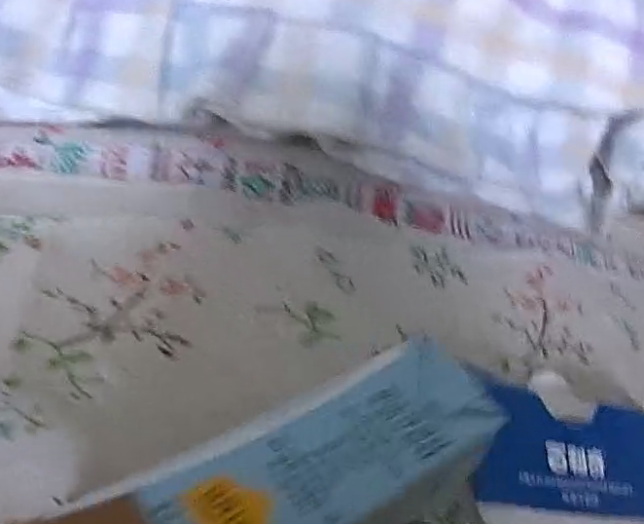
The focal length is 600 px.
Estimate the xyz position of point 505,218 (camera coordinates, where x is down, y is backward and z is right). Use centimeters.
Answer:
(-2.9, -35.0, 11.1)

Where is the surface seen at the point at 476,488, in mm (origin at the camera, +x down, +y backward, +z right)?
(69, -179, 52)

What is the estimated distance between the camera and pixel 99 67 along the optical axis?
0.832 feet

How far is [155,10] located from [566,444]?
9.67 inches

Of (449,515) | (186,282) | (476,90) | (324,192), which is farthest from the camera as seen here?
(324,192)

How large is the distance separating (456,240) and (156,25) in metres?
0.184

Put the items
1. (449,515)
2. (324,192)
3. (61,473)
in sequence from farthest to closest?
(324,192), (449,515), (61,473)

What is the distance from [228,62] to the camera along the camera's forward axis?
248 millimetres

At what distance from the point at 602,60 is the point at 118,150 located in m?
0.244

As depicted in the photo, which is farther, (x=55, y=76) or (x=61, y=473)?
(x=55, y=76)

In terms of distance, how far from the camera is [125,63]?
0.252 m

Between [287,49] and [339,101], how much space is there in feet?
0.106

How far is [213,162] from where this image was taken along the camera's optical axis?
0.286m

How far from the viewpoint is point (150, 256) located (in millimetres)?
235

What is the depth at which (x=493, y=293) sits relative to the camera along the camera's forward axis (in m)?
0.294

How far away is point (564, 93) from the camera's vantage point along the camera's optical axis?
27.3cm

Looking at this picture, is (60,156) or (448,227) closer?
(60,156)

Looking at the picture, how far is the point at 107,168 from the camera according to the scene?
0.269 meters

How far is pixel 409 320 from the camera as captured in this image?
0.843ft

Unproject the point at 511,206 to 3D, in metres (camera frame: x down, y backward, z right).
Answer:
(-0.033, -0.319, 0.104)

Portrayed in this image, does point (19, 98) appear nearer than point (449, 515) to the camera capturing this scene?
No

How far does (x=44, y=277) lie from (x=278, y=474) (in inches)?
5.49

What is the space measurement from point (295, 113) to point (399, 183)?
3.22 inches
